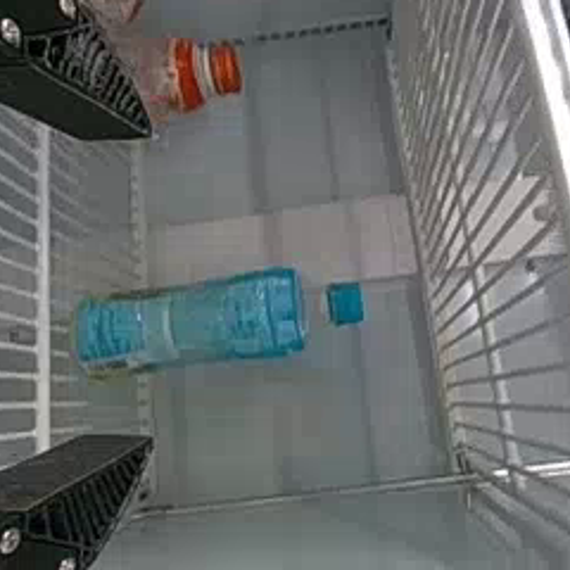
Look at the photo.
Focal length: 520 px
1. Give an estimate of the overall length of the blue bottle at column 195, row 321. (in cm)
16.0 centimeters
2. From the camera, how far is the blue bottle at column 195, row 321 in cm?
35.8 centimeters
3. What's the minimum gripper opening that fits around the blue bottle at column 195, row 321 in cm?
5.6 centimeters
